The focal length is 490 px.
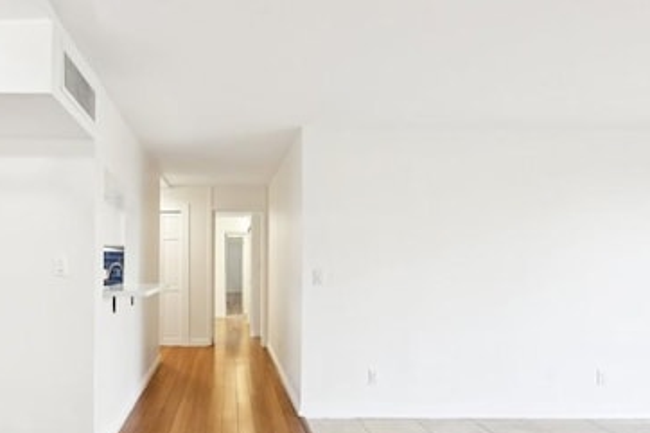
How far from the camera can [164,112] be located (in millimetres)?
3785

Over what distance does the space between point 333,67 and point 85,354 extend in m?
2.33

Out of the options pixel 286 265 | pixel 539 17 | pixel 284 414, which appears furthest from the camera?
pixel 286 265

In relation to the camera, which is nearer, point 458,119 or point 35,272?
point 35,272

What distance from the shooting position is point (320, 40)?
2738 mm

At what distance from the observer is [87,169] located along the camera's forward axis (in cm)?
293

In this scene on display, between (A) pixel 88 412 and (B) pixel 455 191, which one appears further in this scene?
(B) pixel 455 191

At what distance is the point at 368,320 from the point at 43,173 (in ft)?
9.16

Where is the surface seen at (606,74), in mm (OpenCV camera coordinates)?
(1682, -847, 3545)

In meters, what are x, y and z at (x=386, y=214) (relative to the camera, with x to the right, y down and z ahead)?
(0.49, 0.00, 4.42)

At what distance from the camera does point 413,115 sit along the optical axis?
4.20 metres

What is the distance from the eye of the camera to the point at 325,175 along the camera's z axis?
14.2 ft

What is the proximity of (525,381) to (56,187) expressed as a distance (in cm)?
404

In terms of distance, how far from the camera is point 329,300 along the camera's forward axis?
13.9 ft

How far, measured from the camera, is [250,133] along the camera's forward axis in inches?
179

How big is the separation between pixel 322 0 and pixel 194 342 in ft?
20.0

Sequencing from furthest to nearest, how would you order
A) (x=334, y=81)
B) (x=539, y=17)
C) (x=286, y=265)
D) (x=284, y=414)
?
(x=286, y=265), (x=284, y=414), (x=334, y=81), (x=539, y=17)

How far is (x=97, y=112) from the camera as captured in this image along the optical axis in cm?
304

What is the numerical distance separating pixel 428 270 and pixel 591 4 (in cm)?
232

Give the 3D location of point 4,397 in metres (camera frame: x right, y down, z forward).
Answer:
(-1.99, 1.13, 2.69)

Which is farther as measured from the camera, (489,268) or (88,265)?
(489,268)

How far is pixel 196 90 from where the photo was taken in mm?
3352

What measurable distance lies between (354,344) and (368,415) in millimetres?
613
